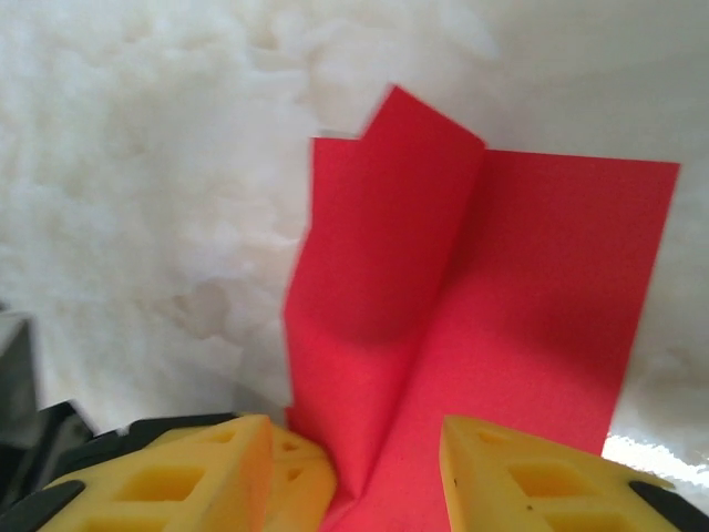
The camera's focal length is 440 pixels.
point column 438, row 154 camera range - 11.0 cm
the sheet at column 497, row 309 depth value - 11.2 cm
point column 48, row 390 distance from the sheet at column 497, row 309 - 33.2 cm
depth to point column 403, row 340 - 12.0 cm
